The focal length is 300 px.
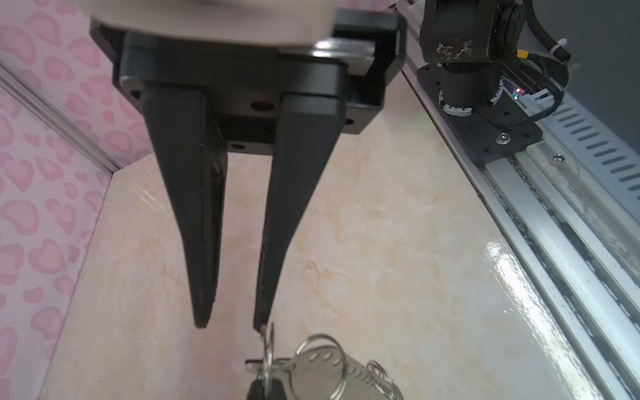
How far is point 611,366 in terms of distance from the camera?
27.4cm

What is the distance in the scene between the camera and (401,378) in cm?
30.0

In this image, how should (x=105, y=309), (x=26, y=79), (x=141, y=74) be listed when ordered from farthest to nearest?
(x=26, y=79), (x=105, y=309), (x=141, y=74)

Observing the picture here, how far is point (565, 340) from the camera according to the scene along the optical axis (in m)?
0.29

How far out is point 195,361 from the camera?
367 millimetres

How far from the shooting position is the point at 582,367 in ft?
0.91

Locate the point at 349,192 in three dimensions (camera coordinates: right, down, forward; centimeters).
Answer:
(3.7, -0.8, 44.8)

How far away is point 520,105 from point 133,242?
65.1 cm

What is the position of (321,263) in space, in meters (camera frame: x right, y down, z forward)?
(-0.001, 0.078, 0.396)

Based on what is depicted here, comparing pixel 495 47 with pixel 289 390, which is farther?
pixel 495 47

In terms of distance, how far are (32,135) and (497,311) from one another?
0.88 metres

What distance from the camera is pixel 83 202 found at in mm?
649

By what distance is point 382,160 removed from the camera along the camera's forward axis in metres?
0.46

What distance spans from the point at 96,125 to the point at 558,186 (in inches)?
34.78

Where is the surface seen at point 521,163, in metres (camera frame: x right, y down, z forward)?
(0.221, -0.036, 0.394)

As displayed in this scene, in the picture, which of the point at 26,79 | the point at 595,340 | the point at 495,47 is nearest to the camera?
the point at 595,340

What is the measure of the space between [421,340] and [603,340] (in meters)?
0.13

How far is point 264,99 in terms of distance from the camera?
99mm

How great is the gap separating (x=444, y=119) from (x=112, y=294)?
60.5 cm

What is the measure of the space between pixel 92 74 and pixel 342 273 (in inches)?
26.71

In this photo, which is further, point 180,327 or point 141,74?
point 180,327

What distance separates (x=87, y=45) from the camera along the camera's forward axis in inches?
22.62
